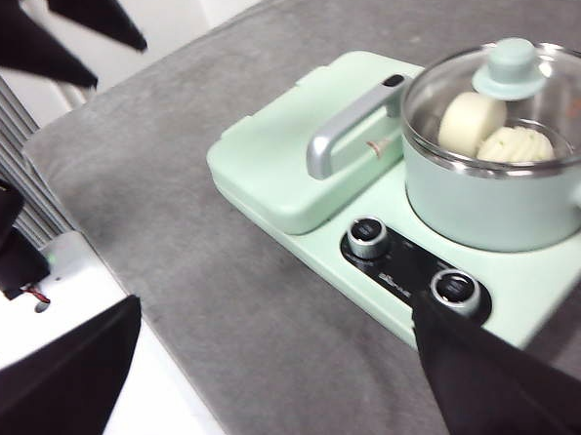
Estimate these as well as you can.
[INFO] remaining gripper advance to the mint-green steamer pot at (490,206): 194 mm
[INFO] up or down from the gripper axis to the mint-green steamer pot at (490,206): Down
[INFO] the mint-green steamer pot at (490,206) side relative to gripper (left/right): Right
